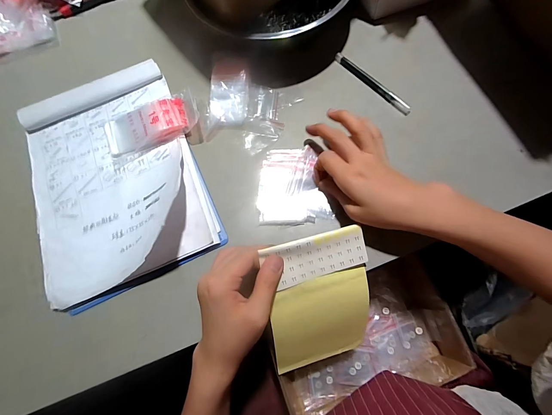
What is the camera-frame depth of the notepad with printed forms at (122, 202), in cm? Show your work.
Opposite edges: (61, 92), (136, 286)
Physical size across the line of sight ≈ 28.5 cm
Size in the image = √((136 - 61)² + (286 - 92)²) = 208 px
Focal length ≈ 280 px
Depth = focal length × physical size / size in the image = 280 × 28.5 / 208 = 38.4 cm
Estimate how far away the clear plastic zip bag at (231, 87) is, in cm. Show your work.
Opposite edges: (231, 56), (227, 125)
Physical size across the line of sight ≈ 10.3 cm
Size in the image = √((231 - 227)² + (125 - 56)²) = 69 px
Depth = focal length × physical size / size in the image = 280 × 10.3 / 69 = 41.8 cm
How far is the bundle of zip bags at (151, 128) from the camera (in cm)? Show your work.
Opposite edges: (108, 142), (197, 108)
Physical size across the line of sight ≈ 13.5 cm
Size in the image = √((197 - 108)² + (142 - 108)²) = 95 px
Depth = focal length × physical size / size in the image = 280 × 13.5 / 95 = 39.8 cm
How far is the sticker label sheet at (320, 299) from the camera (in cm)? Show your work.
Opposite edges: (310, 236), (329, 357)
Physical size across the line of sight ≈ 14.9 cm
Size in the image = √((329 - 310)² + (357 - 236)²) = 122 px
Depth = focal length × physical size / size in the image = 280 × 14.9 / 122 = 34.2 cm
